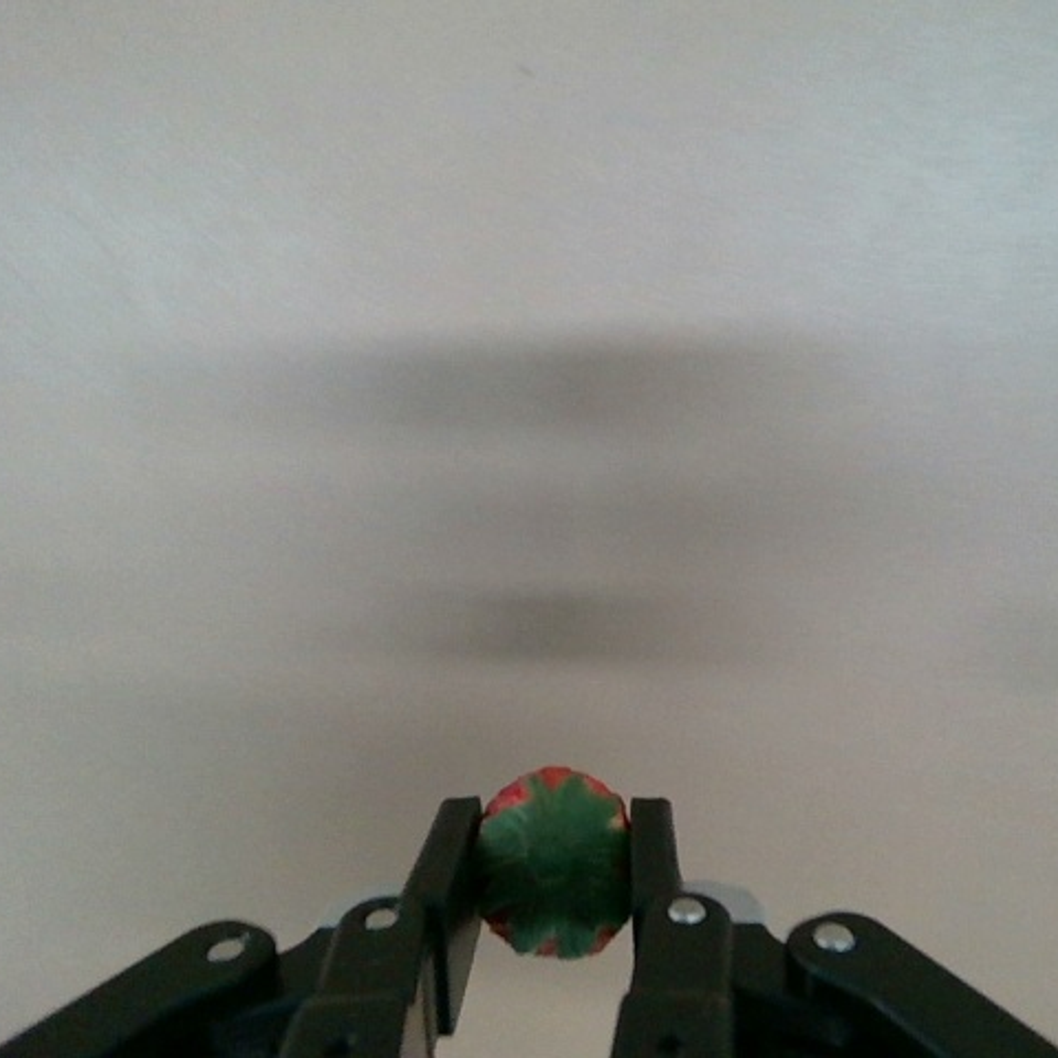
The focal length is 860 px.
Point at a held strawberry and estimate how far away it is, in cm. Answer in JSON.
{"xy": [556, 865], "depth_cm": 14.2}
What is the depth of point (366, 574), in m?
0.346
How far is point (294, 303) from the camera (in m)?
0.320
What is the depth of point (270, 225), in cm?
31.4
